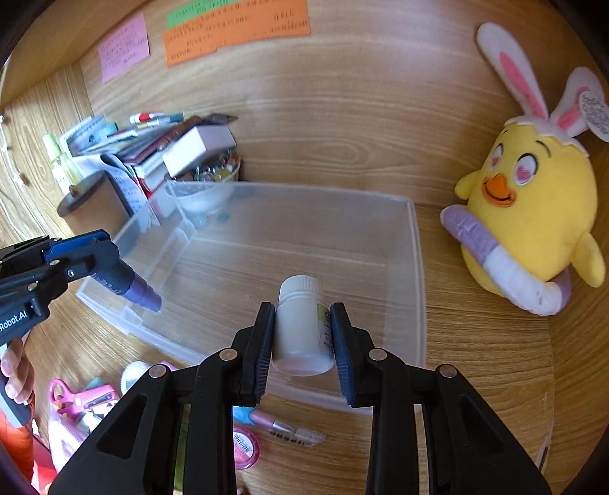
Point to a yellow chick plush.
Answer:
[533,213]

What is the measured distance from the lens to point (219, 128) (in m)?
0.263

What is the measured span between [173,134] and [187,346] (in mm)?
235

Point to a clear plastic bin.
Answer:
[416, 266]

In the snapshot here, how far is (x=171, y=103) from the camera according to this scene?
26.7cm

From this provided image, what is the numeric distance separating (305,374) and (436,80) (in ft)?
0.946

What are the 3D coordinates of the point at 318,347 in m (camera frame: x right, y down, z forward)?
(0.008, 0.042, 0.097)

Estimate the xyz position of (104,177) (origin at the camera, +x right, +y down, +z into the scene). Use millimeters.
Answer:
(-252, -97, 214)

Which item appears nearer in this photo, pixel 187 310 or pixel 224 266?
pixel 187 310

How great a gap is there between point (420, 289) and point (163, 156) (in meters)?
0.314

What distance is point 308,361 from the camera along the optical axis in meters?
0.096

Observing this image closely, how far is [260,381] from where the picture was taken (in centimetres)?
7.3

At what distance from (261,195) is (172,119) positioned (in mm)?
210

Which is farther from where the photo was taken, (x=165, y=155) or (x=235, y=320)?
(x=165, y=155)

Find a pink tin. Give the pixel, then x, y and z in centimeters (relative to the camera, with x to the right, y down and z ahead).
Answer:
(243,447), at (-3.8, 13.5, 11.7)

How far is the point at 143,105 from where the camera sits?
271 mm

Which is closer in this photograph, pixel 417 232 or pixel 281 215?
pixel 417 232

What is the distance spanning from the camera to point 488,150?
0.195 metres

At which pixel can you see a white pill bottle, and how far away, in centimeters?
(302, 324), 10.5 centimeters

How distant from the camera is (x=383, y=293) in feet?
0.676

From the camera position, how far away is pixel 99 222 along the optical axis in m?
0.216
